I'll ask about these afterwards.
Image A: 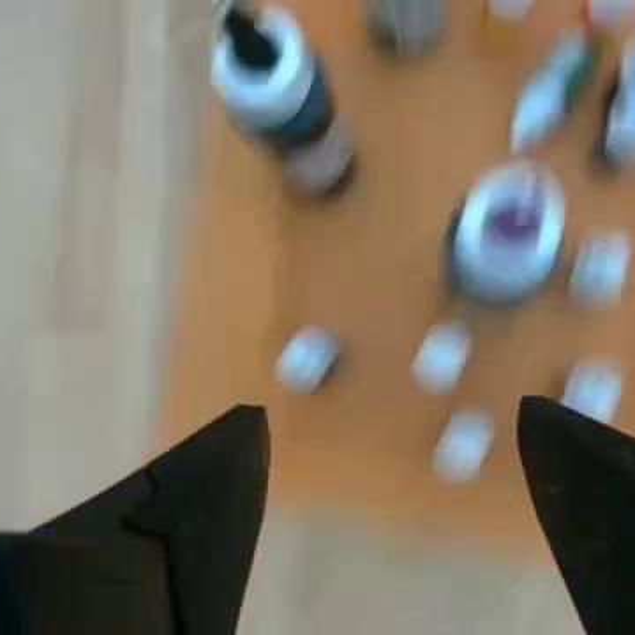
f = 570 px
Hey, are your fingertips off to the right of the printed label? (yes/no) Yes.
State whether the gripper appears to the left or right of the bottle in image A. right
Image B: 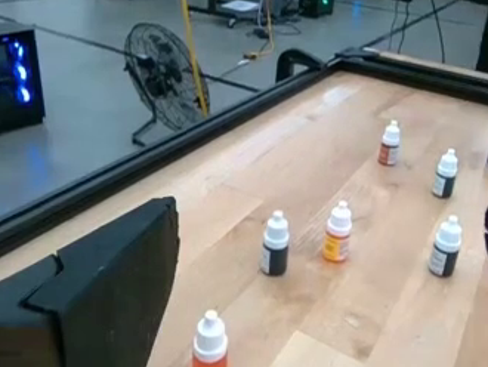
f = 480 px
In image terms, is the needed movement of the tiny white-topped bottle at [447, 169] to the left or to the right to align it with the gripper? left
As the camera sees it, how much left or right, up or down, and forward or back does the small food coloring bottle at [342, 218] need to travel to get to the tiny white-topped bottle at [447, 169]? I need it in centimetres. 11.2 right / 2.7 up / 9.7 forward
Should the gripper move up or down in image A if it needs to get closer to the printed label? up
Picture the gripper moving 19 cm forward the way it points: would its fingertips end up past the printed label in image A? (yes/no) Yes.
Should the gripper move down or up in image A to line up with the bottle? up
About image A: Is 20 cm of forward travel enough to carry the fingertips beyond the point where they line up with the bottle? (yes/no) Yes.
